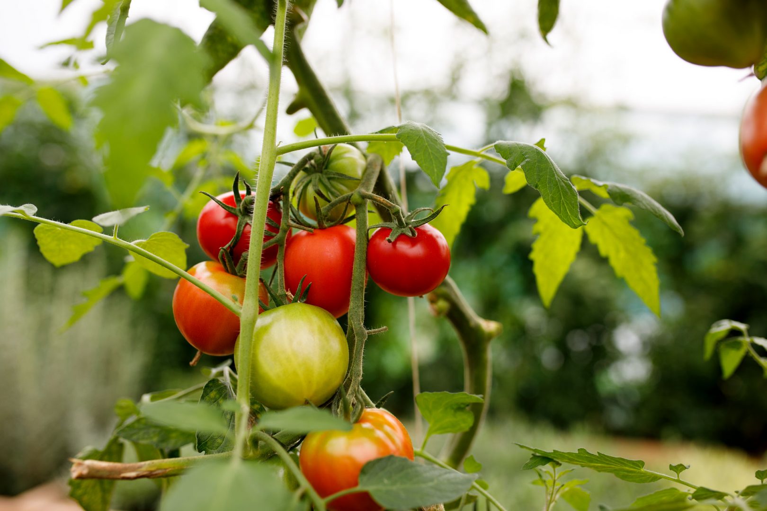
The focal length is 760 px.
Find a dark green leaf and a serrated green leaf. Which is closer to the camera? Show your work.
Dark green leaf: at (627, 198), depth ≈ 50.7 cm
Serrated green leaf: at (145, 100), depth ≈ 28.1 cm
Comparison: 28.1 < 50.7
Closer: serrated green leaf
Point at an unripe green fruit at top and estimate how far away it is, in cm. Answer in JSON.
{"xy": [338, 185], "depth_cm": 48.5}
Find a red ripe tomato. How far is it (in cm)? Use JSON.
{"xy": [209, 310], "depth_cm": 44.2}
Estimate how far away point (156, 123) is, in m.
0.28
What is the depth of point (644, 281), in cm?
56.2
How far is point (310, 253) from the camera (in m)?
0.44
